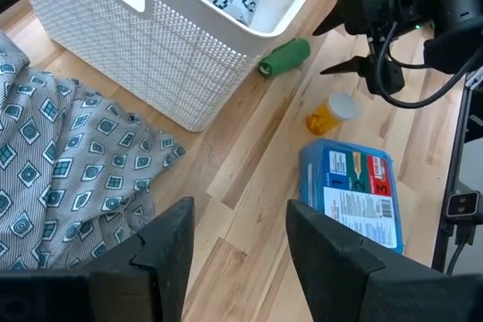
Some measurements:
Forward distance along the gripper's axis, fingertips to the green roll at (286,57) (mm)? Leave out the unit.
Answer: 403
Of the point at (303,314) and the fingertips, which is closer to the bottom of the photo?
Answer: the point at (303,314)
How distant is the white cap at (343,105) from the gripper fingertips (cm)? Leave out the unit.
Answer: 36.0
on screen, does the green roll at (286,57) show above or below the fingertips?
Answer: above
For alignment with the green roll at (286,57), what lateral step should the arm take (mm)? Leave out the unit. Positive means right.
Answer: +99
